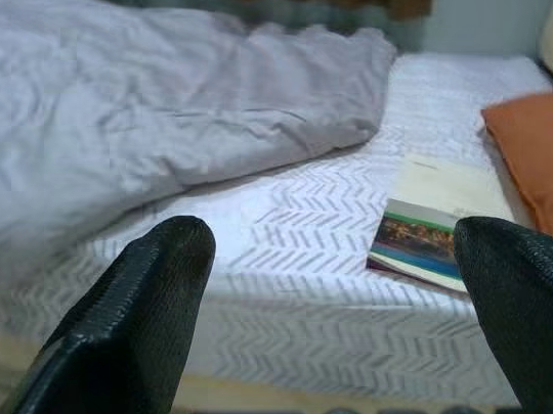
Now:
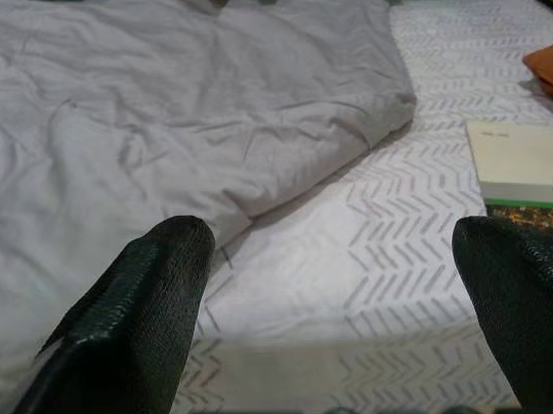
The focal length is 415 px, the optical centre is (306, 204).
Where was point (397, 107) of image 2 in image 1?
[345, 128]
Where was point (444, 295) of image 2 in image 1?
[312, 275]
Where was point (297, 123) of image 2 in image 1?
[247, 121]
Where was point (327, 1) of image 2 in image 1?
[342, 39]
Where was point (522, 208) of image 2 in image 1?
[414, 224]
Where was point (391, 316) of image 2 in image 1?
[264, 282]
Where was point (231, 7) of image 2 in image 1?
[260, 32]
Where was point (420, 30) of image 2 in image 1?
[416, 75]
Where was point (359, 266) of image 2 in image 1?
[253, 239]
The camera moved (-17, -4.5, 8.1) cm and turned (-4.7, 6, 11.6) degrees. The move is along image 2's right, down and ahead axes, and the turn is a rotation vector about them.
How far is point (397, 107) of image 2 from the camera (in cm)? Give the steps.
In image 1: (345, 128)
Lens distortion: small
Corrected for the turn = (345, 128) rotated by (4.7, -6, -11.6) degrees = (282, 91)
Parallax in x = 282 - 397 = -115 px
Pixels from centre = 282 - 306 = -24 px
Depth = (focal length * move right - pixels from centre * move ahead) / parallax = (415 * (-17) - (-24) * 8.1) / (-115) = (-7055 - (-194.4)) / (-115) = -6860.6 / (-115) = 59.7 cm
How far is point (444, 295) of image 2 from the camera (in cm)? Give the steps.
In image 1: (312, 275)
Lens distortion: small
Corrected for the turn = (312, 275) rotated by (4.7, -6, -11.6) degrees = (280, 242)
Parallax in x = 280 - 444 = -164 px
Pixels from centre = 280 - 306 = -26 px
Depth = (focal length * move right - pixels from centre * move ahead) / parallax = (415 * (-17) - (-26) * 8.1) / (-164) = (-7055 - (-210.6)) / (-164) = -6844.4 / (-164) = 41.7 cm
